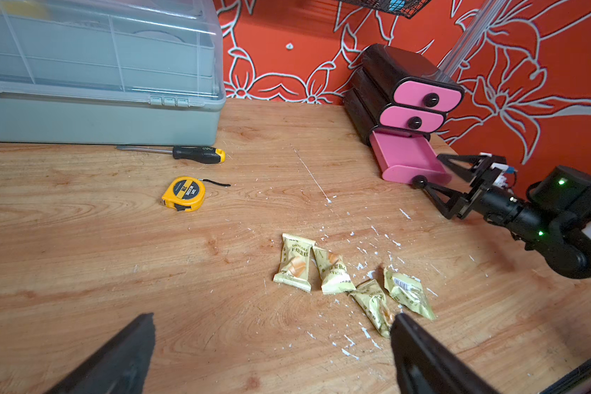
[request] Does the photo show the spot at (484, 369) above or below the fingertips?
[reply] The spot at (484, 369) appears below the fingertips in the photo.
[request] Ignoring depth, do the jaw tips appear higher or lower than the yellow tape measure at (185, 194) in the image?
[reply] The jaw tips are lower in the image.
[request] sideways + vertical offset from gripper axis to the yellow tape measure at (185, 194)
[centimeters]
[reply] Go 13.5 cm to the left and 9.0 cm down.
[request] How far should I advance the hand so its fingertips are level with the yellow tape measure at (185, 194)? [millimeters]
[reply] Something like 276 mm.
